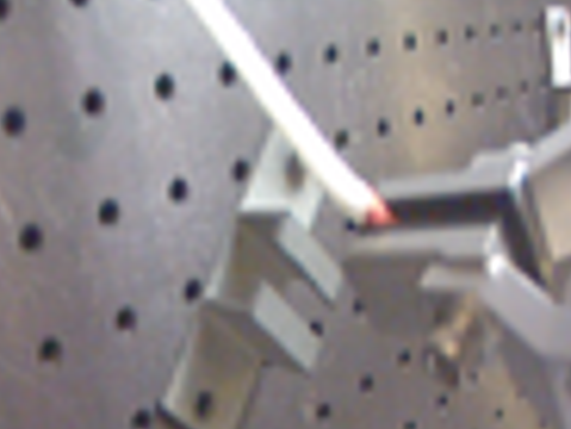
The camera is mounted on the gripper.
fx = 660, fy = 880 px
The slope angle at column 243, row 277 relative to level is 8°.
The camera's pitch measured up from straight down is 41°.
